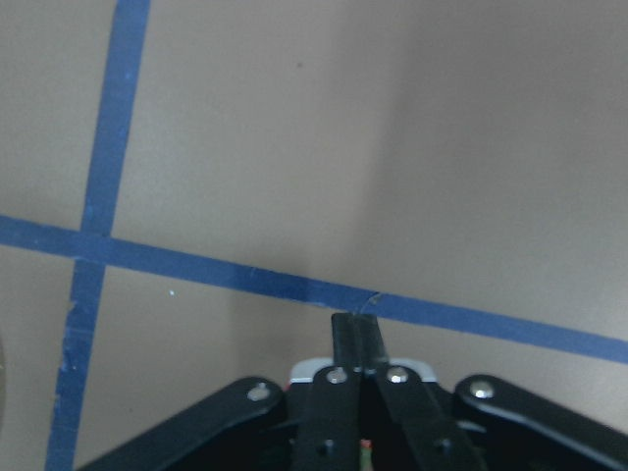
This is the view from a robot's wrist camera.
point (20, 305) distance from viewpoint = 0.155 m
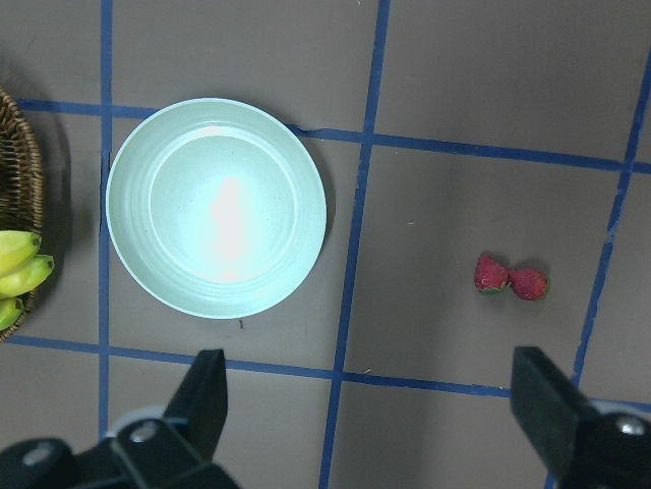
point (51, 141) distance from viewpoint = 0.439 m
